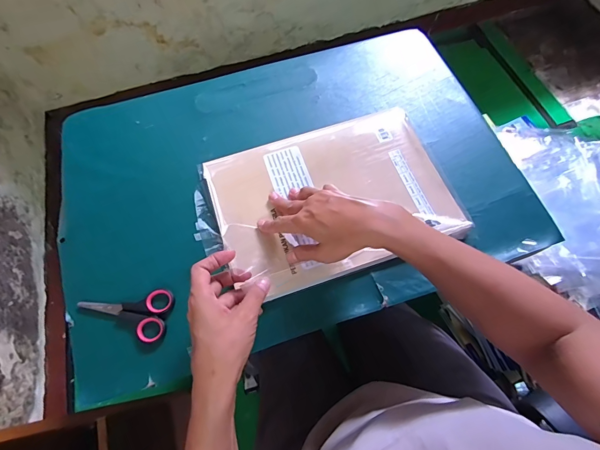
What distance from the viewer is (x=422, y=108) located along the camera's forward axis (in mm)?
516

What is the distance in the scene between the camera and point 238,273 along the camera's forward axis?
36.5cm

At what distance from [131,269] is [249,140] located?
0.240m

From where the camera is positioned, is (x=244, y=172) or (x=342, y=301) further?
(x=244, y=172)

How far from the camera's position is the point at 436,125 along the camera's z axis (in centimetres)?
50.2

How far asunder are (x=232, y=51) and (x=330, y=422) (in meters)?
1.308

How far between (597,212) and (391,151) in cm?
50.5

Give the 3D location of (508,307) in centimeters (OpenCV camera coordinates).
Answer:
(18.9, 7.5, 31.1)

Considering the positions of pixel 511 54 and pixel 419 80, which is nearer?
pixel 419 80

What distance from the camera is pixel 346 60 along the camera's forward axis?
56.7cm

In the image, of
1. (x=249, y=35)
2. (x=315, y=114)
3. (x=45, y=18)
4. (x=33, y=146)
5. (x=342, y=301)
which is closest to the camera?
(x=342, y=301)

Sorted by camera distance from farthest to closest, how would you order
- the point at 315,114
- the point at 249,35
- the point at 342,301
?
the point at 249,35 → the point at 315,114 → the point at 342,301

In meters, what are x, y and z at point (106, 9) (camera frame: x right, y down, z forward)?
(-0.602, -0.671, 1.066)

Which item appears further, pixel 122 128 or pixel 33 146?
pixel 33 146

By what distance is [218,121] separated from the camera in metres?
0.518

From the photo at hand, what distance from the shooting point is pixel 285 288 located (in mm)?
400

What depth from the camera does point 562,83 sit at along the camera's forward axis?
1407 millimetres

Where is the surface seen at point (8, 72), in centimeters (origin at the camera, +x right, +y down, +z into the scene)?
(-93.8, -49.0, 110.3)

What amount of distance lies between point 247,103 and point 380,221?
1.061ft

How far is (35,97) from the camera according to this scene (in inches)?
47.15

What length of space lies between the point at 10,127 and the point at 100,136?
2.786 feet

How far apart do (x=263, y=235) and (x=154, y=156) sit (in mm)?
208

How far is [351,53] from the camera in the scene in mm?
573
